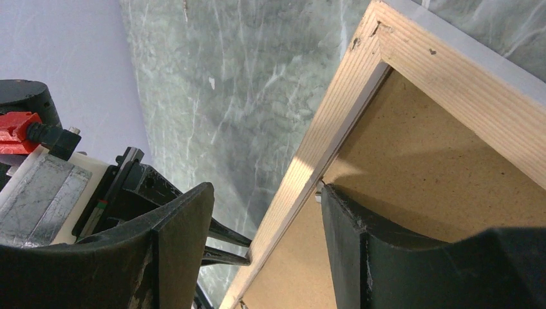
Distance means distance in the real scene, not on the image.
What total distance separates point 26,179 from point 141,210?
8.3 cm

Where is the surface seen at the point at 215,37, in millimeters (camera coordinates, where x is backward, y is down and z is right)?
(-228, -95, -51)

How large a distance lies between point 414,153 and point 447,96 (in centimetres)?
2.9

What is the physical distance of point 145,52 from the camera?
0.403 metres

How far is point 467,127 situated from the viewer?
9.2 cm

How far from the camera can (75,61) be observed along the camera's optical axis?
0.459 meters

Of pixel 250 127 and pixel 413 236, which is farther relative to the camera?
pixel 250 127

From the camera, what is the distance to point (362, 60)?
10.7 centimetres

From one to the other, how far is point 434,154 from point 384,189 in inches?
1.17

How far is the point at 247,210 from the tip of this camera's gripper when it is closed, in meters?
0.130

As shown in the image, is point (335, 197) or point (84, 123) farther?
point (84, 123)

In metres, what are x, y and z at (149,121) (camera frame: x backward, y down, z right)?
(-0.517, -0.058, -0.240)

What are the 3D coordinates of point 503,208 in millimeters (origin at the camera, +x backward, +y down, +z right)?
(-90, 18, 74)

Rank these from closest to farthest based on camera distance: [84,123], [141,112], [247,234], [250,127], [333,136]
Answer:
[333,136] < [250,127] < [247,234] < [84,123] < [141,112]

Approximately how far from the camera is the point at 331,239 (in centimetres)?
12.1

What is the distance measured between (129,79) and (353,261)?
55.4 cm

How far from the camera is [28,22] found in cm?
40.7

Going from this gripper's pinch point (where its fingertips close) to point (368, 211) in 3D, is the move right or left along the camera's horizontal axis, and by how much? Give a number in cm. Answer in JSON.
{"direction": "right", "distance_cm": 3.8}

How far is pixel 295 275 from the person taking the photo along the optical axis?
0.212 meters

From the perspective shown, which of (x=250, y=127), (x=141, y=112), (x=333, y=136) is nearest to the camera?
(x=333, y=136)

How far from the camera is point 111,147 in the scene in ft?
1.799

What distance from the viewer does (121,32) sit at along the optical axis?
48.2 cm

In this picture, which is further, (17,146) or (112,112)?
(112,112)

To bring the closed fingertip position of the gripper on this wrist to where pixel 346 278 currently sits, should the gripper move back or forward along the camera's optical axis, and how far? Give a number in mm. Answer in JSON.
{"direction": "back", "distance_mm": 53}

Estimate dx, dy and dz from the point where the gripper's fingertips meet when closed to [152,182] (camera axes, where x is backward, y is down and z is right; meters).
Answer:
(-0.047, 0.002, -0.083)

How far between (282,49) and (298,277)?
161mm
